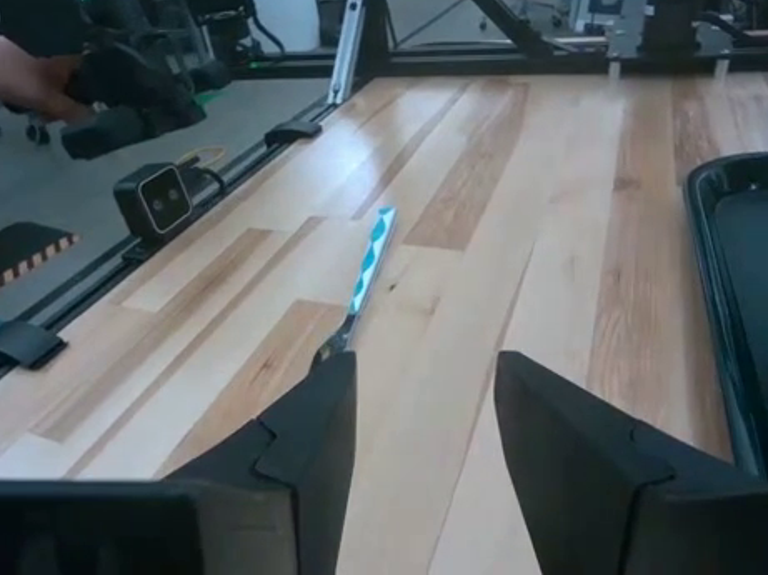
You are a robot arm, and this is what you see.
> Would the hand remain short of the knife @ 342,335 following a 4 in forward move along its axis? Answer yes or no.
Yes
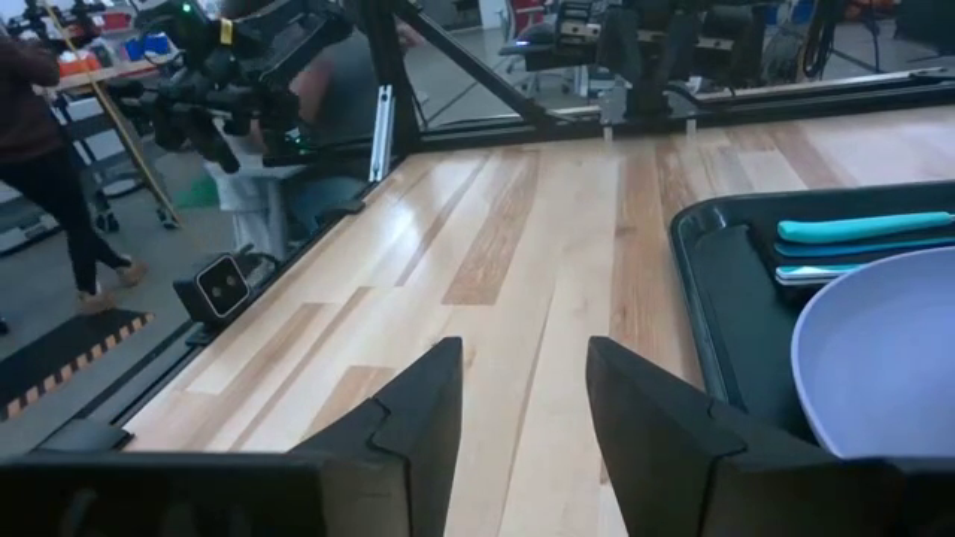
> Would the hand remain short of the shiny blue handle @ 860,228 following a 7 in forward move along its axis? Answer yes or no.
Yes
